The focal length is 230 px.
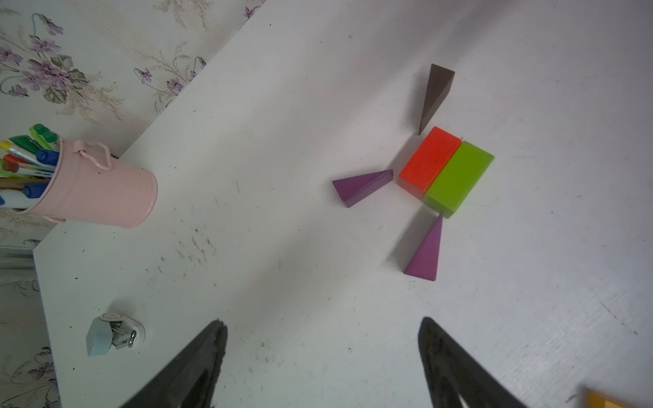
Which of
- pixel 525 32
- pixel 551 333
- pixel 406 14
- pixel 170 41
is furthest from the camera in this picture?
pixel 170 41

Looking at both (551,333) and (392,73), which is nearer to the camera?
(551,333)

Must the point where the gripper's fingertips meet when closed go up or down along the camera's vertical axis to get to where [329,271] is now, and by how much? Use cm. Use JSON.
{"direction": "down", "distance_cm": 2.2}

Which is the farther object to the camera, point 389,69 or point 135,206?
point 135,206

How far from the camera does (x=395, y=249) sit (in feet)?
0.78

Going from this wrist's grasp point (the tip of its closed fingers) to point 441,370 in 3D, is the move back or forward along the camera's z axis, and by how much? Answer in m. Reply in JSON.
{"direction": "back", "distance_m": 0.017}

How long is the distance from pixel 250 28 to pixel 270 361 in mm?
461

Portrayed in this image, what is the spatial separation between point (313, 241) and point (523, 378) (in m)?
0.21

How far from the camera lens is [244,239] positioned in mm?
291

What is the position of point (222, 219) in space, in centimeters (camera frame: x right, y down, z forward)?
(-13.4, 2.4, 30.8)

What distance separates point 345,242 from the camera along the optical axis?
253mm

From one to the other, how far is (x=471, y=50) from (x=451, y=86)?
0.05 metres

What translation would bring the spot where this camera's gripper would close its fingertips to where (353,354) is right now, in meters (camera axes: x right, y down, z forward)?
(0.030, 0.091, 0.129)

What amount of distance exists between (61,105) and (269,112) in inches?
12.04

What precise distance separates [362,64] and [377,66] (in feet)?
0.07

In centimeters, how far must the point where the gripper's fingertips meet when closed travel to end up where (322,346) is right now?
16.5

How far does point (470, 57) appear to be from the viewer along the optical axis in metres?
0.26

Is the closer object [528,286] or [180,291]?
[528,286]

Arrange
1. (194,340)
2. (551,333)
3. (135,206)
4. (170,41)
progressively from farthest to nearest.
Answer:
(170,41) → (135,206) → (551,333) → (194,340)

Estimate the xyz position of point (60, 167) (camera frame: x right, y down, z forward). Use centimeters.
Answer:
(-28.9, -3.4, 25.2)

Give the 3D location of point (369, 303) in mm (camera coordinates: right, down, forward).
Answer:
(47, 97, 231)

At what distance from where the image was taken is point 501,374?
0.19 meters

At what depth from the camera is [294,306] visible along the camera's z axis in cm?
25.3

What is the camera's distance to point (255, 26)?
0.39 metres

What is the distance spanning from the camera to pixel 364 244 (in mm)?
246

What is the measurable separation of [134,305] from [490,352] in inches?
16.58

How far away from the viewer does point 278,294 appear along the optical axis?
0.26 meters
